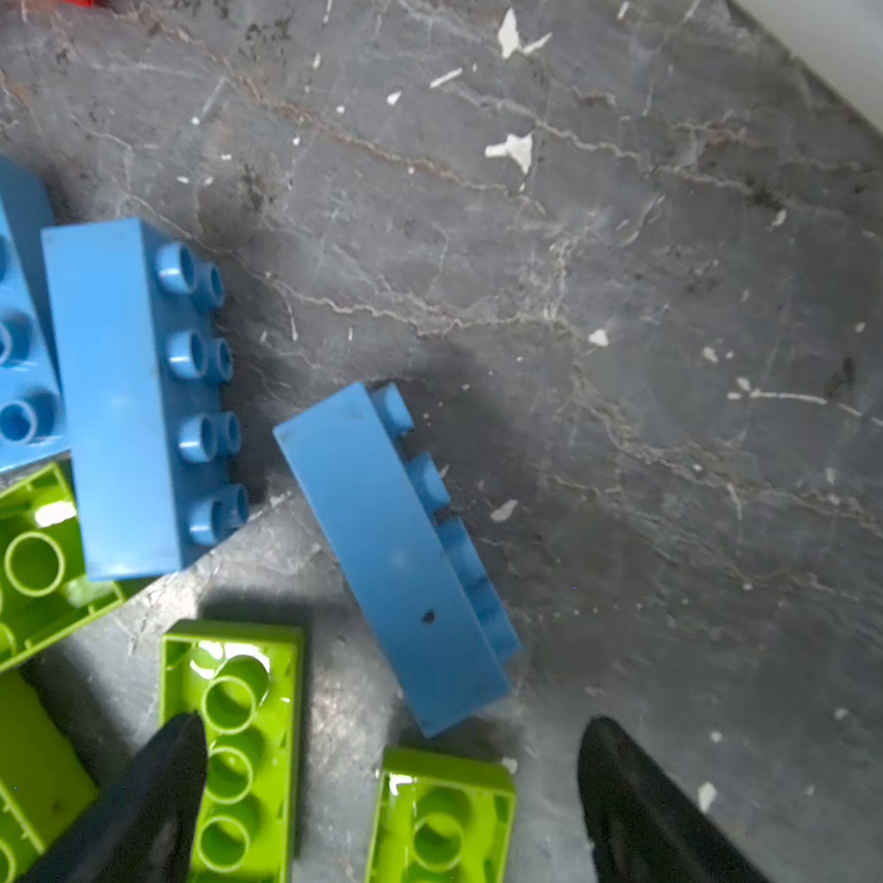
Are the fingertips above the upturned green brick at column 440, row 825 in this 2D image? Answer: yes
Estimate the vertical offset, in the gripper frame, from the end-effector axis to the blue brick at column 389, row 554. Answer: 0.8 inches up
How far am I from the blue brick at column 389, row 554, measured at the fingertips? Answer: 1.2 inches
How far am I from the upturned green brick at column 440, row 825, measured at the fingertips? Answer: 2.1 inches
